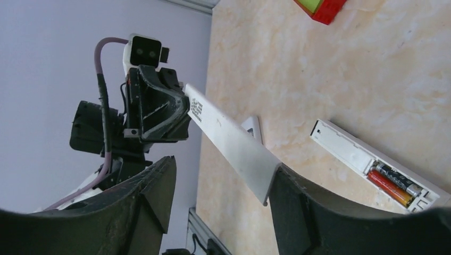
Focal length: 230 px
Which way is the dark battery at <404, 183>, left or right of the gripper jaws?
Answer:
right
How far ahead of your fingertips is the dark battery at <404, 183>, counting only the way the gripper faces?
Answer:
1.6 cm
